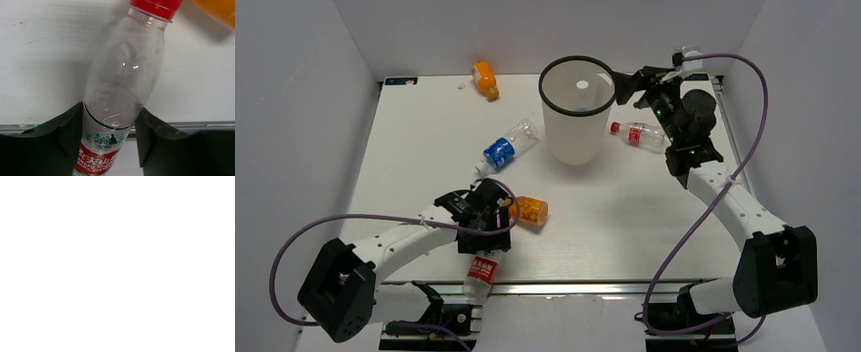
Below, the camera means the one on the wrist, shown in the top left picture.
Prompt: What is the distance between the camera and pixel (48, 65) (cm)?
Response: 15.1 cm

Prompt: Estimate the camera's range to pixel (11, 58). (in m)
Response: 0.144 m

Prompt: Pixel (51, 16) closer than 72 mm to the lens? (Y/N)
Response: N

